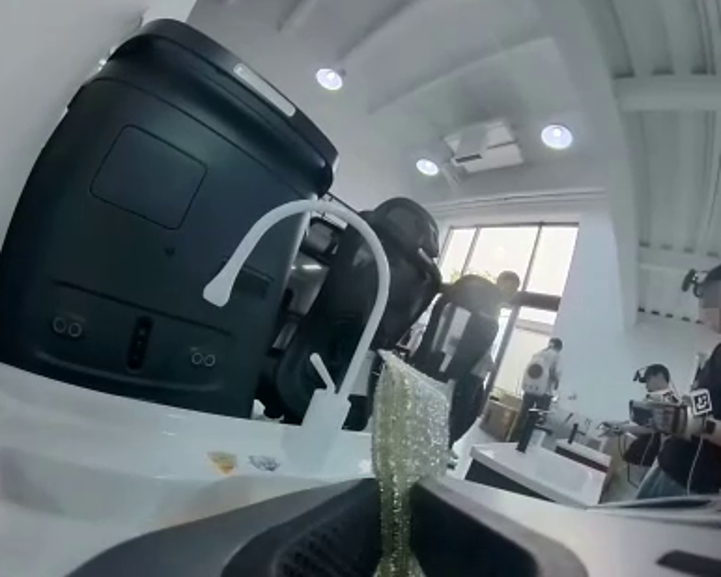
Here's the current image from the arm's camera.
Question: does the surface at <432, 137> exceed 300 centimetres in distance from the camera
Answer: yep

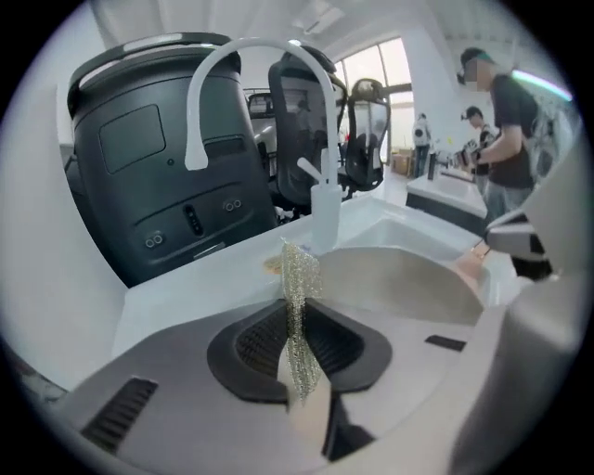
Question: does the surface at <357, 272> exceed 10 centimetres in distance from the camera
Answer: yep

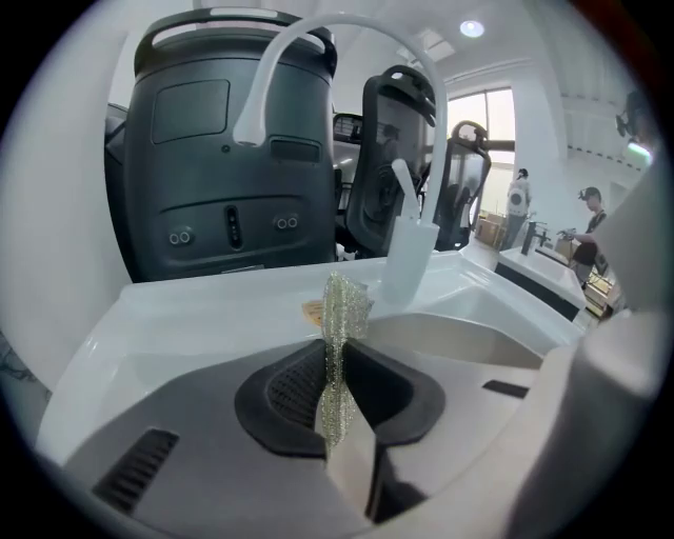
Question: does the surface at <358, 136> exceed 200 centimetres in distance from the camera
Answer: nope

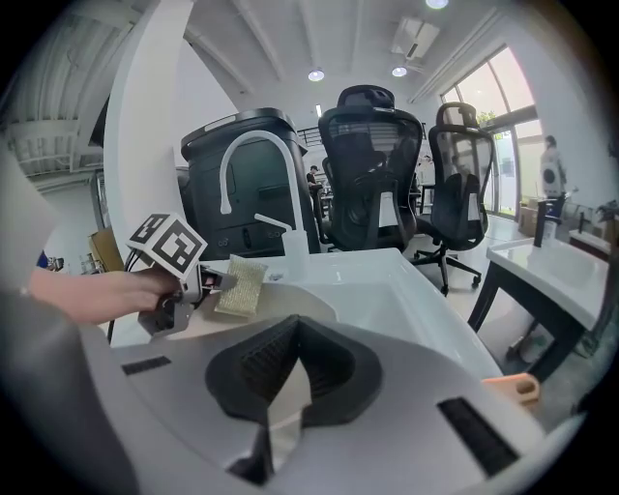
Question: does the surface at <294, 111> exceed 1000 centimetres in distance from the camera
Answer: nope

